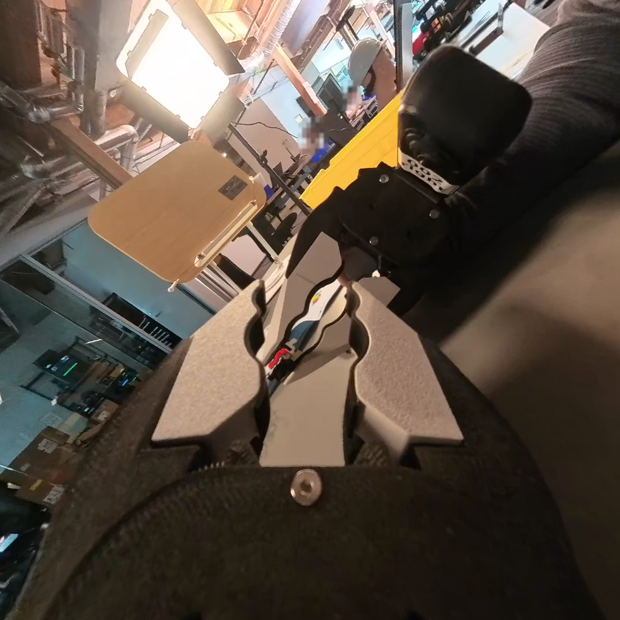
From where the picture was taken, the person at (369, 67) is about 148.6 centimetres away.
From where the picture was taken, the assembly at (280, 359) is about 15.7 centimetres away.
From where the picture was taken, the wooden chair seat at (174, 211) is about 56.8 centimetres away.
From where the picture was taken, the light panel at (178, 67) is about 76.5 centimetres away.
From where the picture was taken, the point at (454, 161) is about 11.0 centimetres away.
From where the picture was taken, the point at (190, 118) is about 90.3 centimetres away.
